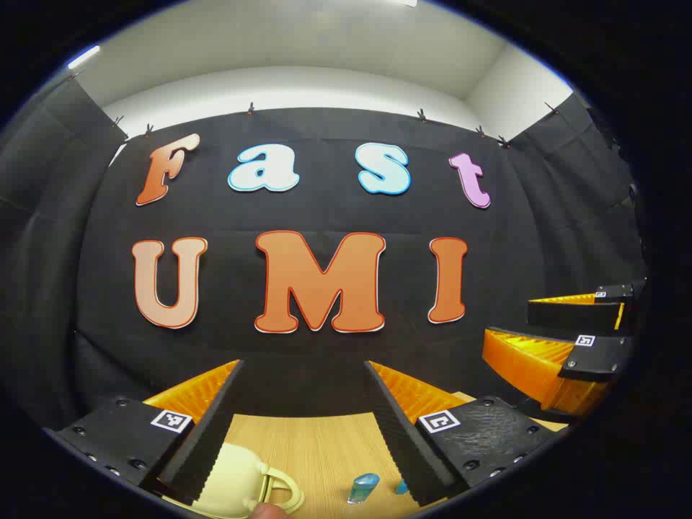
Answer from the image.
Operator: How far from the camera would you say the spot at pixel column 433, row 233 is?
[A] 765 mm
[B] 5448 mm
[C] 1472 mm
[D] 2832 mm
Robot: A
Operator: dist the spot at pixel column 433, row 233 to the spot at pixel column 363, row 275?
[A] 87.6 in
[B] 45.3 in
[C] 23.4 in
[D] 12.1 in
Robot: D
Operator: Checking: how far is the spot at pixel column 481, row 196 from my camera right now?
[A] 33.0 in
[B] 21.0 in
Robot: A
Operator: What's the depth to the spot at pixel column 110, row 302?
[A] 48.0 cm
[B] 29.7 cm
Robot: A
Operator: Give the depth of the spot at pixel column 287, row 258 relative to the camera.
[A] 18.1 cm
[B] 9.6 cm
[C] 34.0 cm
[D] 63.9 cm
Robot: D
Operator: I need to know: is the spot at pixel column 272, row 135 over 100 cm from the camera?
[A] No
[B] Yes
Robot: A
